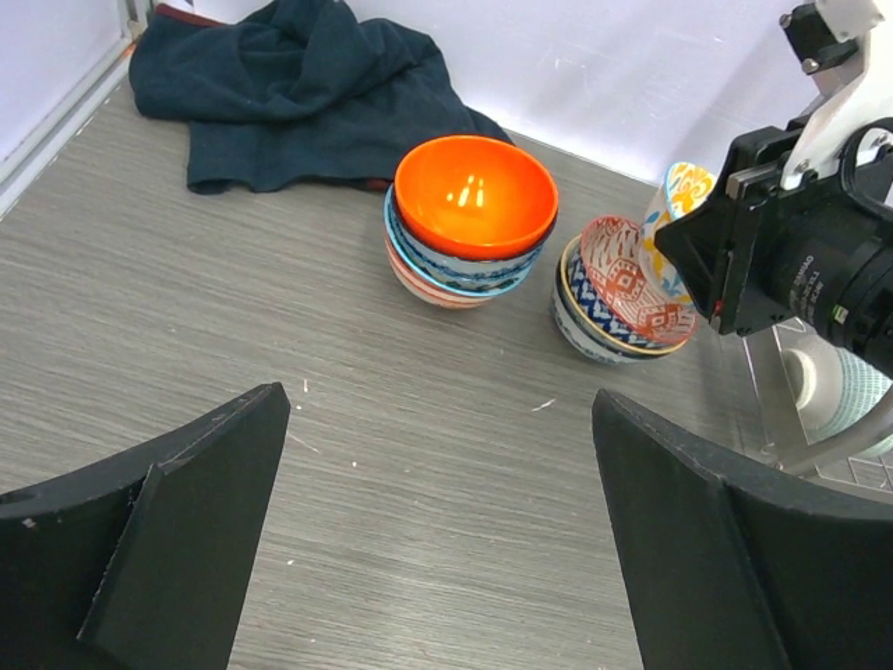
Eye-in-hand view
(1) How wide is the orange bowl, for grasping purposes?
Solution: It measures about 0.11 m.
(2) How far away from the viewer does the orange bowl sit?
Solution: It's about 0.40 m away.
